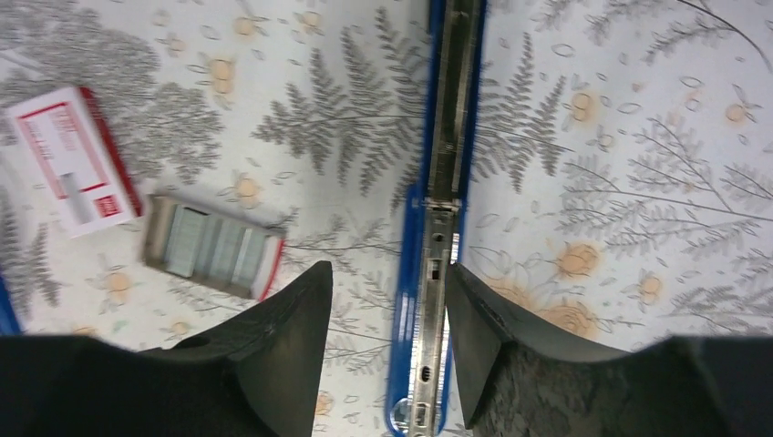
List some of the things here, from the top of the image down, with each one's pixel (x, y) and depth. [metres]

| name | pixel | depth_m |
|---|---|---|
| red and white box | [69, 145] | 0.192 |
| grey rectangular box | [204, 246] | 0.206 |

